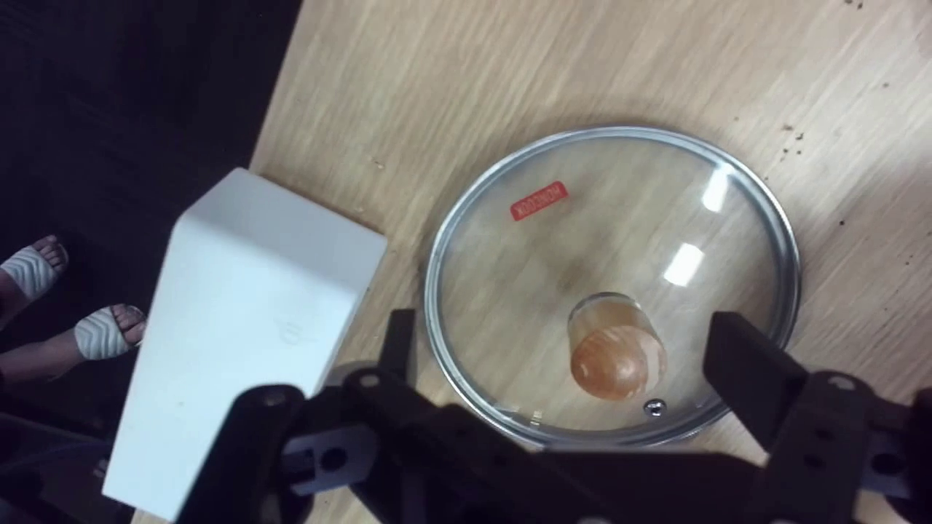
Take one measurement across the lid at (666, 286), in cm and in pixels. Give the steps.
Real span: about 16.8 cm
Edge pixels: (426, 286), (799, 286)
Span in pixels = 799 - 426 = 373 px
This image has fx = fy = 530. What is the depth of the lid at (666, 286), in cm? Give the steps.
Distance from the camera = focal length * real span / span in pixels = 530 * 16.8 / 373 = 23.9 cm
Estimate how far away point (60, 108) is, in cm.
103.1
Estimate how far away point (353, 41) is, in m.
0.223
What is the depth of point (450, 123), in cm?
23.1
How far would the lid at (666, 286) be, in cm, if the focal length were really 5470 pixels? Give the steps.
Distance from the camera = focal length * real span / span in pixels = 5470 * 16.8 / 373 = 246.4 cm
